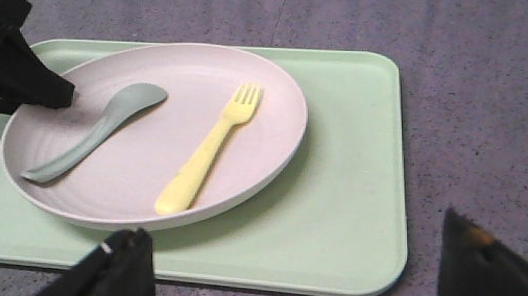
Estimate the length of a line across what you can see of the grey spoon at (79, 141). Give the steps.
Actual size ≈ 13.0 cm
Edge pixels: (29, 180), (155, 85)
Size in pixels = √((155 − 29)² + (180 − 85)²) = 158 px
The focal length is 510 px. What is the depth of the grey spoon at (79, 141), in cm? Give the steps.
Distance = focal length × actual size / size in pixels = 510 × 13.0 / 158 = 42.0 cm
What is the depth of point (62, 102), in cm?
42.1
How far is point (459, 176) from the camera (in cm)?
37.3
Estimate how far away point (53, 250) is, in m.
0.336
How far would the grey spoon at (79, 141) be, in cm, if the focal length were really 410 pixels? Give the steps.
Distance = focal length × actual size / size in pixels = 410 × 13.0 / 158 = 33.7 cm
